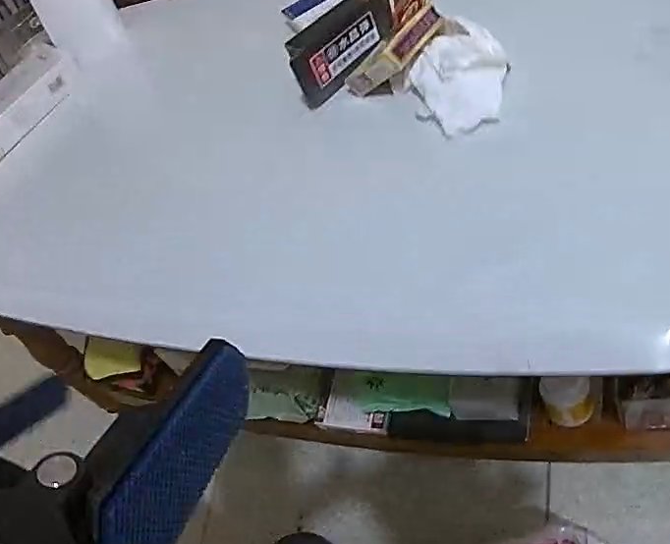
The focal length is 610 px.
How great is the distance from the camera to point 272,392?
2.189 ft

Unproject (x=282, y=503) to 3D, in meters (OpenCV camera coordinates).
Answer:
(-0.092, 0.337, 0.843)

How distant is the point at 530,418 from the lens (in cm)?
59.4

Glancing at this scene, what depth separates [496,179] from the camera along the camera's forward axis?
34.6cm

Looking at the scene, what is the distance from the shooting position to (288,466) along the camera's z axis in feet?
2.870

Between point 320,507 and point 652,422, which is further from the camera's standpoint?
point 320,507

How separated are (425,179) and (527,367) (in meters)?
0.141

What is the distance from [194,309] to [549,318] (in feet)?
0.716

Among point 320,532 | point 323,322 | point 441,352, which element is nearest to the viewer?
point 441,352

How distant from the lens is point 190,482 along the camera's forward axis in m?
0.097

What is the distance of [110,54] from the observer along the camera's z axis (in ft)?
2.286

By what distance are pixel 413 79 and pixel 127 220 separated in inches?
9.79

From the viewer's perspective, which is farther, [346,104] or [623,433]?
[623,433]

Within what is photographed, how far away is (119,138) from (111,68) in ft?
0.570

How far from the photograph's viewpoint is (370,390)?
2.069 feet

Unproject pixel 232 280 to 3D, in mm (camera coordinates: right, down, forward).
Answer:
(-66, 6, 382)

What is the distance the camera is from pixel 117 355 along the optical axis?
780 mm
